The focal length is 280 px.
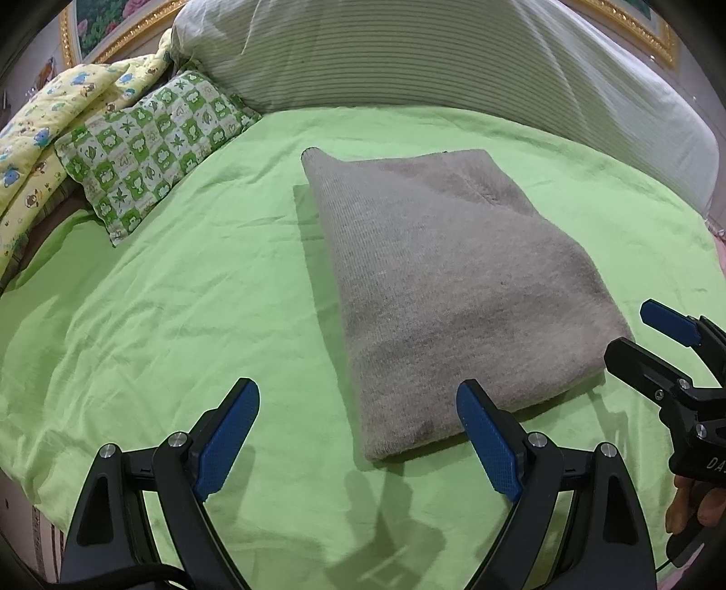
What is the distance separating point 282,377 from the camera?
20.8 cm

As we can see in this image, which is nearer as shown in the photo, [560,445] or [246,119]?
[560,445]

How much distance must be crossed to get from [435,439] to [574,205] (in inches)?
13.80

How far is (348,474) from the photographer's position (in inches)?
6.49

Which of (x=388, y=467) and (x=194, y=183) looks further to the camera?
(x=194, y=183)

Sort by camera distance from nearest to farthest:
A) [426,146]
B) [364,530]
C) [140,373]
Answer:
[364,530]
[140,373]
[426,146]

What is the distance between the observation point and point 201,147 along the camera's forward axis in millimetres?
406

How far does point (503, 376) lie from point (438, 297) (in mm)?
67

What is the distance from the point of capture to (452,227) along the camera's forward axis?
0.205 metres

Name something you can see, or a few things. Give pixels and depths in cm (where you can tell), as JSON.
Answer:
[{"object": "bright green bed sheet", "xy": [181, 295], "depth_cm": 26.0}, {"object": "grey knitted garment", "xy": [448, 289], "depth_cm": 17.5}, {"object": "checked green-and-white cushion", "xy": [149, 145], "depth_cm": 33.2}, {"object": "yellow printed quilt", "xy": [40, 149]}]

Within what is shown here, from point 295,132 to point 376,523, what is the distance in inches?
21.05

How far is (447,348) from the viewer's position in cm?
16.3

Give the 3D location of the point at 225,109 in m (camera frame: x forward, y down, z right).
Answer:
(0.420, -0.396, -0.274)

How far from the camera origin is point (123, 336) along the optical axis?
0.226 meters

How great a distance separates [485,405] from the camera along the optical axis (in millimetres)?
89

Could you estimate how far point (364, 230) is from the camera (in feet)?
0.718

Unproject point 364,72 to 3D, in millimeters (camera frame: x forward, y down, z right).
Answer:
(393, -433, 9)

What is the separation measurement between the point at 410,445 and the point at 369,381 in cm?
4.8
